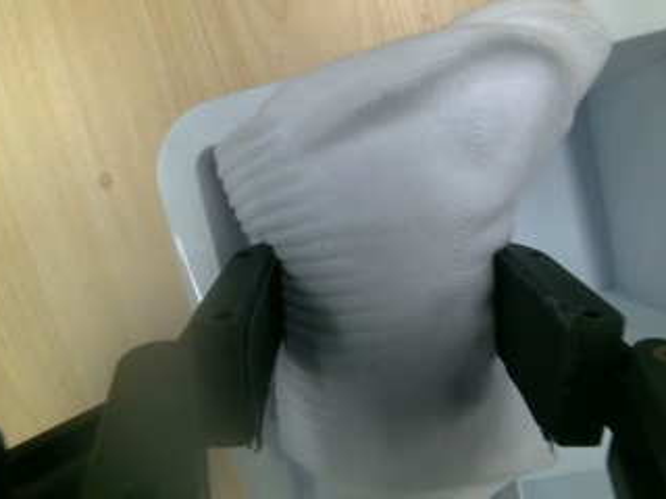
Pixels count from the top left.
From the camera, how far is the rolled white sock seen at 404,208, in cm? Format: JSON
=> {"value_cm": 8.3}
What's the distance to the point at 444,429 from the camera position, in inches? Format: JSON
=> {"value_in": 3.7}
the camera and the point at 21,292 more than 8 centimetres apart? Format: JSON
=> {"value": true}
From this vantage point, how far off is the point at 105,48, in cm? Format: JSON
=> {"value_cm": 17.5}
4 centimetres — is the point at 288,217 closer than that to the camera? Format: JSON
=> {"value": false}
